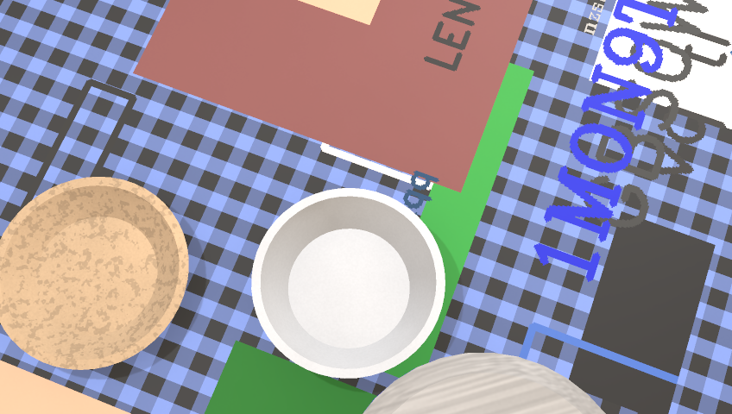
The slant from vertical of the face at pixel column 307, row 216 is 33°.
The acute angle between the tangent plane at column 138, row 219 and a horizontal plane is 38°.
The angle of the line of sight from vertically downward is 17°.
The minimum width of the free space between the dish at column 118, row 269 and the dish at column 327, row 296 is 2.2 centimeters.
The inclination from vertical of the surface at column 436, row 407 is 90°.
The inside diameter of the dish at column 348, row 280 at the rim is 5.6 centimeters.
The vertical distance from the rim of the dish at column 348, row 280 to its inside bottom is 1.2 centimeters.
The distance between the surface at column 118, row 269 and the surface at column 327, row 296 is 7.0 centimeters.
